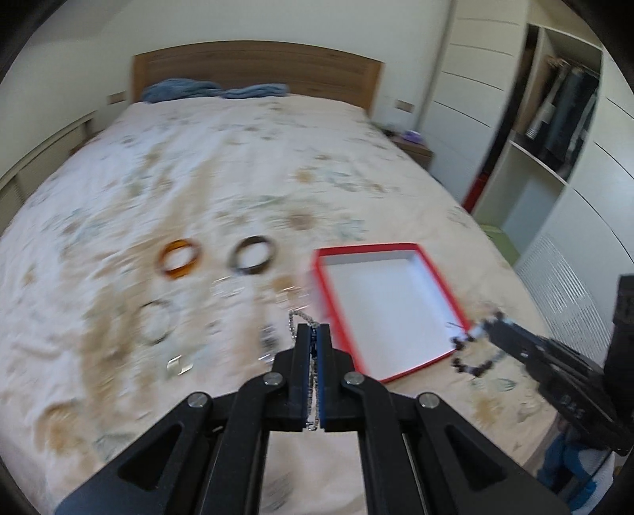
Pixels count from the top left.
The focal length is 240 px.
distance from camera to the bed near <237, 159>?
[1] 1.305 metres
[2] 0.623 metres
2
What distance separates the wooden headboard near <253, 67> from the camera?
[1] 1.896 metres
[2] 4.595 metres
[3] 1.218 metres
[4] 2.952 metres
3
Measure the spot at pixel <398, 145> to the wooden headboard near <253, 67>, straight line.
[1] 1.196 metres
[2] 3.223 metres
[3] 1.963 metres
1
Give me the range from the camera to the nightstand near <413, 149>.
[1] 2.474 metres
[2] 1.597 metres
2
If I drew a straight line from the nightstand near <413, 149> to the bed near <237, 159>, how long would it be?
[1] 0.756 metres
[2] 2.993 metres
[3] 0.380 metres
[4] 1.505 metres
4
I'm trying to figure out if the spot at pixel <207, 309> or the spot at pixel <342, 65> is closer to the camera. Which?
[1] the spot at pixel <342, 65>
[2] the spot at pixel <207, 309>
2
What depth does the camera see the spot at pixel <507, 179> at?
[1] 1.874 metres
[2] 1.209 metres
2
